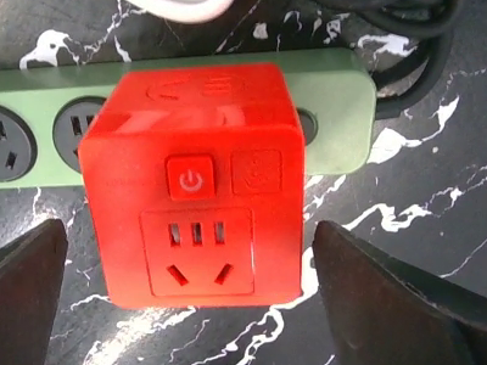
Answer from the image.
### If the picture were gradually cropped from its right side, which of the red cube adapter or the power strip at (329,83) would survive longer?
The red cube adapter

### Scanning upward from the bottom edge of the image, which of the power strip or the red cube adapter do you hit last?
The power strip

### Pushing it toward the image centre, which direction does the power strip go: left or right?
Left

